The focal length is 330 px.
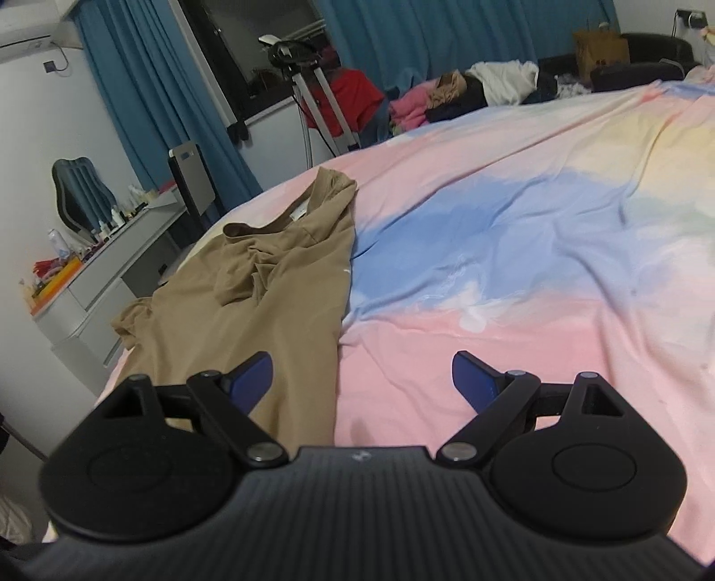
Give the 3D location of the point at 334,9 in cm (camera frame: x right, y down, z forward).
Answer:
(-13.4, -128.8, 119.5)

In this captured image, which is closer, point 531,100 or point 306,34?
point 531,100

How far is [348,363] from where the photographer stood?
0.273m

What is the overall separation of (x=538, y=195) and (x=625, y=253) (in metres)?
0.149

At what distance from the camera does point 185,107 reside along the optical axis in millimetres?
1554

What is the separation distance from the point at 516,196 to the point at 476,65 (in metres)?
1.077

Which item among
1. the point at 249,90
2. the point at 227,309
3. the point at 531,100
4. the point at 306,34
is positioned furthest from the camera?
the point at 249,90

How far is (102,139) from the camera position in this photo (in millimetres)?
1525

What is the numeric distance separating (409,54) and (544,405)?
5.503ft

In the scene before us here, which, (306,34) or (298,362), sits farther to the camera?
(306,34)

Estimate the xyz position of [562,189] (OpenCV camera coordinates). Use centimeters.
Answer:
(24.1, -10.8, 33.9)

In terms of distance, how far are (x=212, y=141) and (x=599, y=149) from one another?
189.0 centimetres

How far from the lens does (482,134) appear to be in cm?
50.6

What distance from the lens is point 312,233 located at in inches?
17.20

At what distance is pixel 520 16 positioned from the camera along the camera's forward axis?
44.14 inches

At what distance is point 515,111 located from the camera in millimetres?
583

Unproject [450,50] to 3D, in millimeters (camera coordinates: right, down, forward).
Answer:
(427, -1119, 1305)

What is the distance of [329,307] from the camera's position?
0.327 meters

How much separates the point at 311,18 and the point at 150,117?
1.170 m

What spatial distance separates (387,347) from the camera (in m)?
0.272

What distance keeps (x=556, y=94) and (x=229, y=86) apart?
1787 millimetres

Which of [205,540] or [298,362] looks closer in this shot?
[205,540]

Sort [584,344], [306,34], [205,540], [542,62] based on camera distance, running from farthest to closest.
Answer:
[306,34]
[542,62]
[584,344]
[205,540]
